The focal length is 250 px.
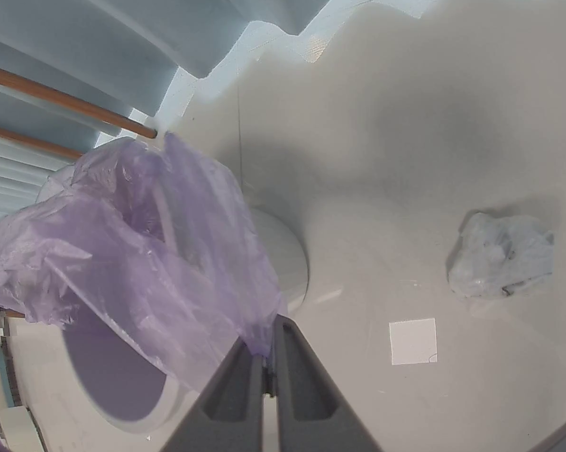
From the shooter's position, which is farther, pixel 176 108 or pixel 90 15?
pixel 176 108

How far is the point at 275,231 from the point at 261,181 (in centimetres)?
10.3

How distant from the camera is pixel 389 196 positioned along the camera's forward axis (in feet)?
0.99

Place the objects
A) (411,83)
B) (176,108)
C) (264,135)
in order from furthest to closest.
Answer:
(176,108) → (264,135) → (411,83)

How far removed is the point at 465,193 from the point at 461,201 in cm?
1.1

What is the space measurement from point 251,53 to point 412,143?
0.38m

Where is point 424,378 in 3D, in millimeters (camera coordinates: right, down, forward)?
(175, 192, 257)

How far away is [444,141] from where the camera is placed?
0.897 feet

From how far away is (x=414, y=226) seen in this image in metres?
0.29

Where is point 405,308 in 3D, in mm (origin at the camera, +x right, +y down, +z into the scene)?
(149, 103, 281)

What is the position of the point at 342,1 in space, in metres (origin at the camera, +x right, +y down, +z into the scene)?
(0.116, -0.414, 0.343)

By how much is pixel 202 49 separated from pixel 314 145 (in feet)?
0.98

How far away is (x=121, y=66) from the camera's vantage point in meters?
0.39

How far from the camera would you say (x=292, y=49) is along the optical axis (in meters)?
0.40

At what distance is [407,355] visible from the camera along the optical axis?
0.891ft

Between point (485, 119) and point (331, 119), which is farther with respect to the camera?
point (331, 119)

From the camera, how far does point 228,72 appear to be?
0.47m

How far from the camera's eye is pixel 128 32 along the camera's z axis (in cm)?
34.8

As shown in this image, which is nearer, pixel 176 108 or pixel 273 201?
pixel 273 201

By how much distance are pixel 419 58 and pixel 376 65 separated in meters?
0.07

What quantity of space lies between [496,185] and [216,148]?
17.98 inches

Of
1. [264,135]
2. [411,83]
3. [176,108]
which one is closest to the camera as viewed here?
[411,83]

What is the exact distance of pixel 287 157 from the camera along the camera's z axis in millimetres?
379
